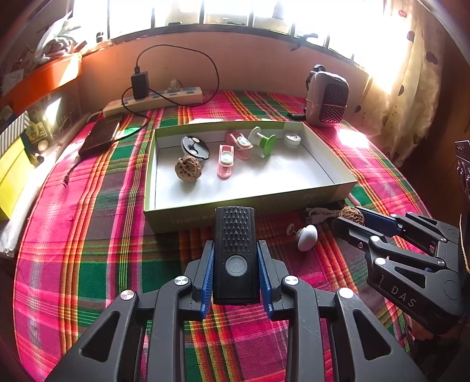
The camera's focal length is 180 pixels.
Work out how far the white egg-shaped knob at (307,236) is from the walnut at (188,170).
Roughly 5.5 inches.
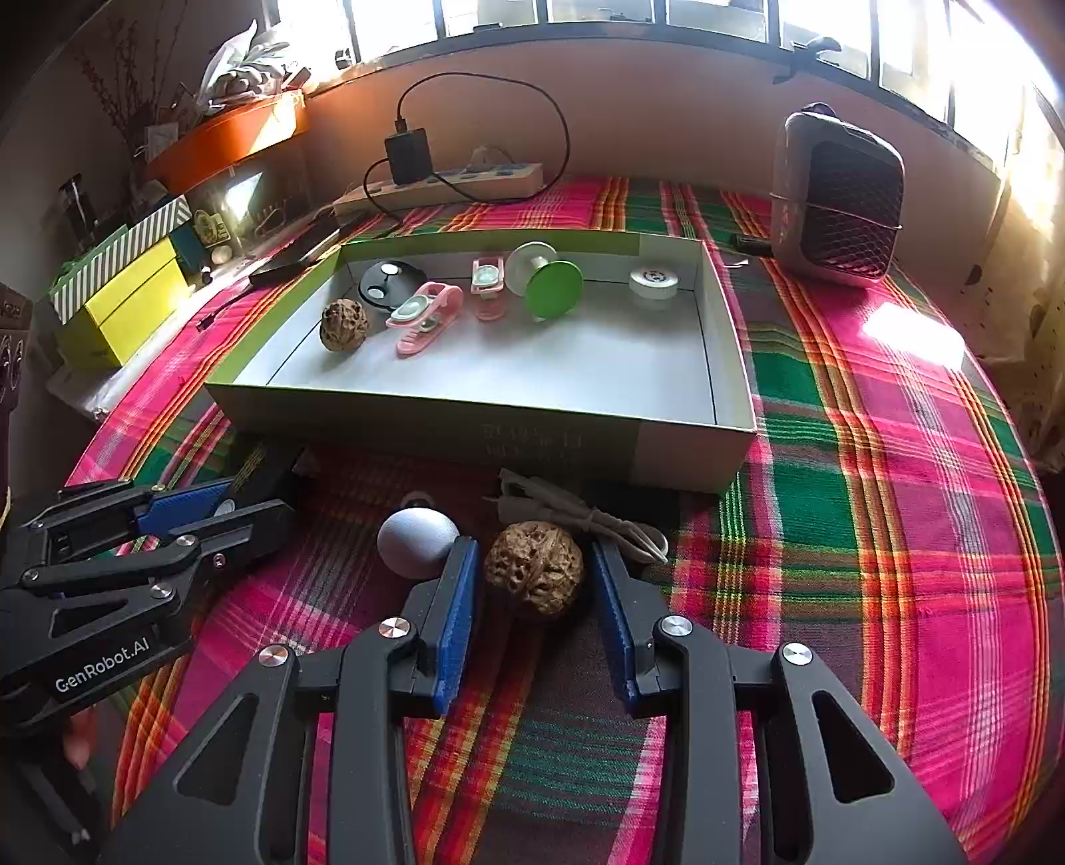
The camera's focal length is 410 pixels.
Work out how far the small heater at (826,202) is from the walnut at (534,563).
Roughly 11.7 inches.
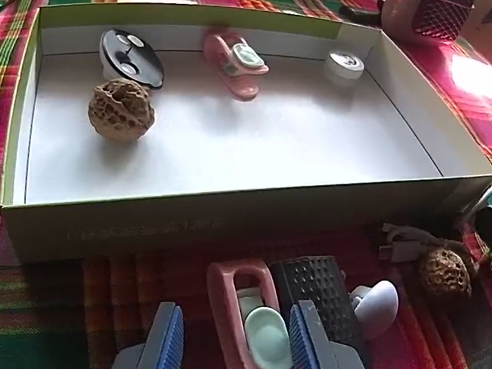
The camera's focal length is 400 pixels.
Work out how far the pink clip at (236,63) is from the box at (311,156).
Roughly 2.7 inches.
